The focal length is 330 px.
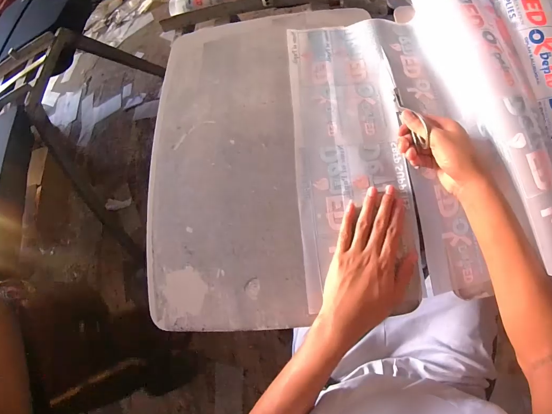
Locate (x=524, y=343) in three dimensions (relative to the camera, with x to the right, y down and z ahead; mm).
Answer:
(299, 183, 298)

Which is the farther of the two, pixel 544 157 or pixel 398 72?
pixel 398 72

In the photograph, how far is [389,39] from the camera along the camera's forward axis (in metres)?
0.500

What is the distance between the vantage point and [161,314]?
466 mm

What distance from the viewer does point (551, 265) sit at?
0.283 metres

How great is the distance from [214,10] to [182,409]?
1.459 m

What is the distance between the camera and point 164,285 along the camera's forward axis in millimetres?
473

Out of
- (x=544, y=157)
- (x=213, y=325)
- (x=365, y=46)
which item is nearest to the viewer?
(x=544, y=157)

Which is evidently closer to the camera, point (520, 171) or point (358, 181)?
point (520, 171)

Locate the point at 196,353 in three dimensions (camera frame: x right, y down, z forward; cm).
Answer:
(-35.3, 58.3, 121.6)

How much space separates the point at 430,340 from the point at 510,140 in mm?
402

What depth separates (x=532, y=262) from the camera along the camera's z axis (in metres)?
0.298

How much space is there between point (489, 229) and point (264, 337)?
3.381 ft

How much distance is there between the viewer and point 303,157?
47.8cm

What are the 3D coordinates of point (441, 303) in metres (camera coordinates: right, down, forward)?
(0.305, 0.189, 0.545)

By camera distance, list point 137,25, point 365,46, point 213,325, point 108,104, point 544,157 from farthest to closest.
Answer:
point 137,25 > point 108,104 > point 365,46 > point 213,325 > point 544,157

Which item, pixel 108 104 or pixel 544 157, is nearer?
pixel 544 157

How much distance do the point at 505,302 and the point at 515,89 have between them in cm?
27.8

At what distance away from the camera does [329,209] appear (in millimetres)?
453

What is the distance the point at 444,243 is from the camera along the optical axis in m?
0.405

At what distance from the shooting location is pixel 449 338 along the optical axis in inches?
20.07

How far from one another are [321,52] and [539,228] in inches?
17.36

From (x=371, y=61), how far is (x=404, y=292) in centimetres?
37.2
